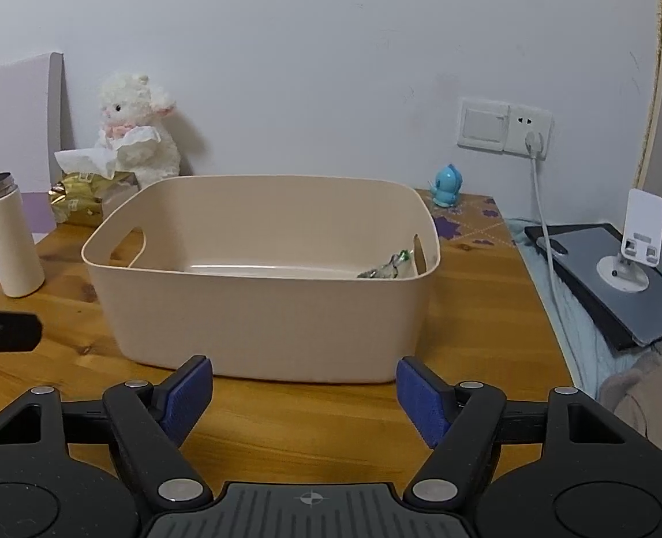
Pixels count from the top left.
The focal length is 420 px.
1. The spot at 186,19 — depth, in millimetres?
about 656 millimetres
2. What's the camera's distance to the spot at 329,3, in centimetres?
about 62.5 centimetres
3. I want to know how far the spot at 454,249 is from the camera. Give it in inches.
about 23.1 inches
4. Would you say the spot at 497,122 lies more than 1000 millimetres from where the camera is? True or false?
false
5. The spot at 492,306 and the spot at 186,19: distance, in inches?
about 27.2 inches
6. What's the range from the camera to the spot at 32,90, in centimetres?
about 68.0 centimetres
